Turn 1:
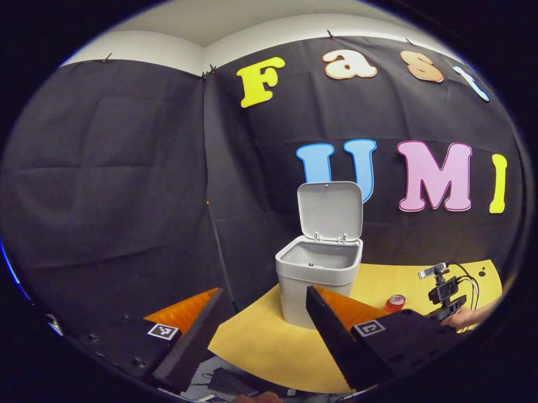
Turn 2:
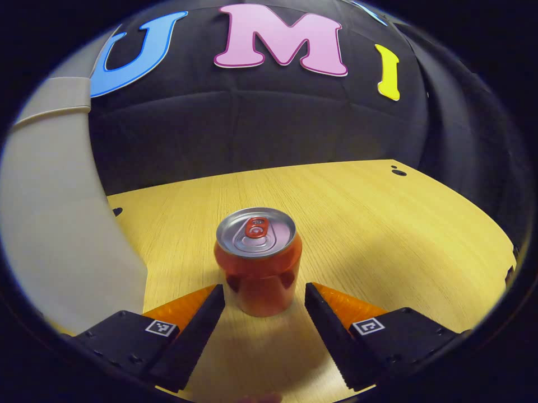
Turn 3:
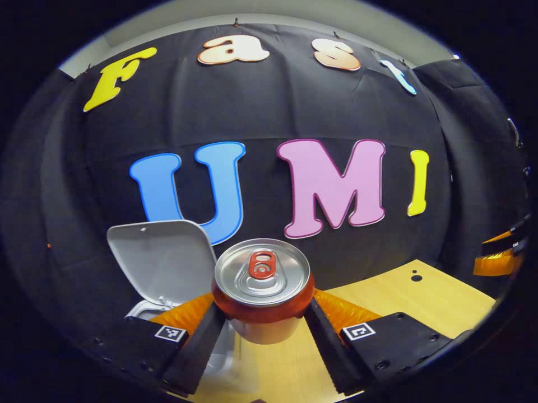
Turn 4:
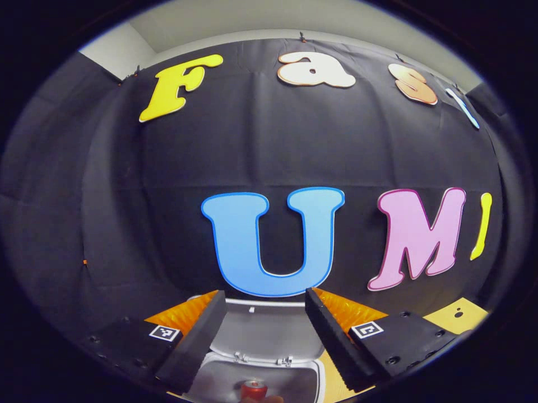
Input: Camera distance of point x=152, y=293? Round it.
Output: roughly 43cm
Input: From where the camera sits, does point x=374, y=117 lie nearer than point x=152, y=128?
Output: yep
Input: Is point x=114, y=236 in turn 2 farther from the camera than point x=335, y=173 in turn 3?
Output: nope
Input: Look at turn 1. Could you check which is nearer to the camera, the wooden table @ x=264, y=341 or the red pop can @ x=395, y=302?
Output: the red pop can
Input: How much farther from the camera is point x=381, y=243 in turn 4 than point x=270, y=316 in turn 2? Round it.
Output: 22cm
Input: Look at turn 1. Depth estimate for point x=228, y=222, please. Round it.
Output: roughly 87cm
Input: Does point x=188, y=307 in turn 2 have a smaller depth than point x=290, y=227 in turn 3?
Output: yep
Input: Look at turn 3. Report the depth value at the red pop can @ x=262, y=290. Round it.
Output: roughly 9cm
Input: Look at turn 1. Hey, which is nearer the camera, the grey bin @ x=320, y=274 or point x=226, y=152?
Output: the grey bin @ x=320, y=274
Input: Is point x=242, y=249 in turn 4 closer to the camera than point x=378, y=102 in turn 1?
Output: yep
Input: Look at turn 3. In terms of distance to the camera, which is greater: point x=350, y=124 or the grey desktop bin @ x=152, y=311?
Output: point x=350, y=124
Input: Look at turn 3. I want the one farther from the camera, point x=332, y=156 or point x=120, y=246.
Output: point x=332, y=156
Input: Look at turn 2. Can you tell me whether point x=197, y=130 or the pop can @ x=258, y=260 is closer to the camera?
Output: the pop can @ x=258, y=260
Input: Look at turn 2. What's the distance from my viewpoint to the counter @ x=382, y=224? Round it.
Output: roughly 27cm
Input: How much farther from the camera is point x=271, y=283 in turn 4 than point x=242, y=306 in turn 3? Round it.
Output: 32cm
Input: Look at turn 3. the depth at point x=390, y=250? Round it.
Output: roughly 57cm
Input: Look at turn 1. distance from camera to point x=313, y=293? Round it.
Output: roughly 12cm
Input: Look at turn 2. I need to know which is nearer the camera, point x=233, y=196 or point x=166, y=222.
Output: point x=166, y=222
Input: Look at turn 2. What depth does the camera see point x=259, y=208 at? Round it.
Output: roughly 14cm
